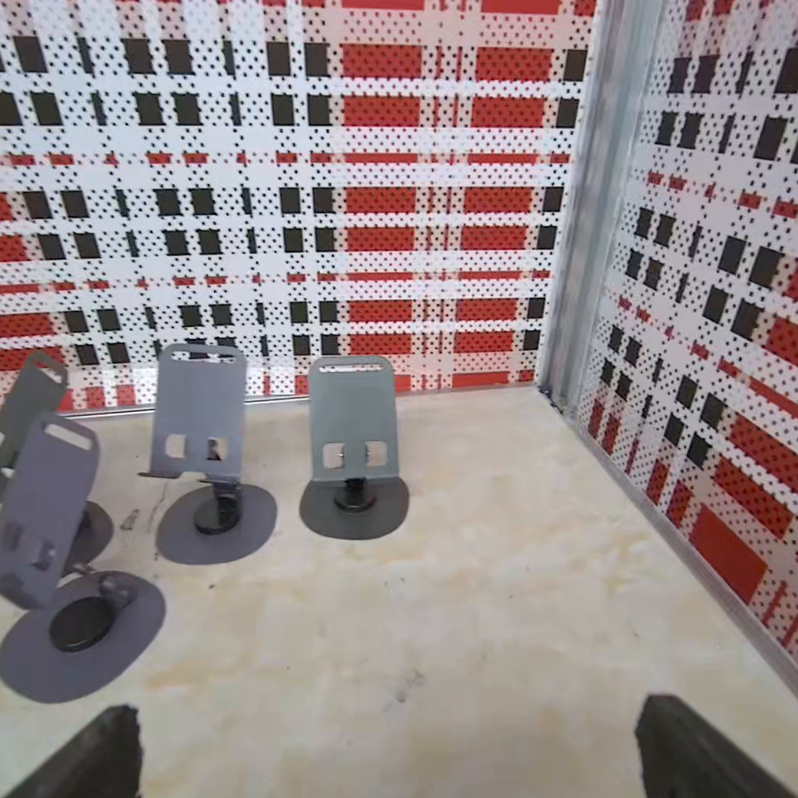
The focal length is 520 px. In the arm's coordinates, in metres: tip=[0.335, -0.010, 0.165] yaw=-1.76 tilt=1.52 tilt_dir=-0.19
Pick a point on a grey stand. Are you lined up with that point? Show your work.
Grey stand: at (357, 474)
Going straight down, the gripper lands: below the image
Error right in the image ≈ -0.017 m
Error up in the image ≈ 0.235 m
Image right, in the arm's axes = (cos(yaw), sin(yaw)) = (cos(-1.76), sin(-1.76)) = (-0.188, -0.982)
Image up, in the arm's axes = (-sin(yaw), cos(yaw)) = (0.982, -0.188)
Move = error right * image right + error up * image up = -0.017 * (-0.188, -0.982) + 0.235 * (0.982, -0.188) = (0.234, -0.027) m
Goal = tip + move = (0.335, -0.010) + (0.234, -0.027) = (0.569, -0.037) m
Distance to move = sqrt(0.234^2 + (-0.027)^2) = 0.236 m
Lined up (within 0.02 m)? 0.236 >= 0.02, so no
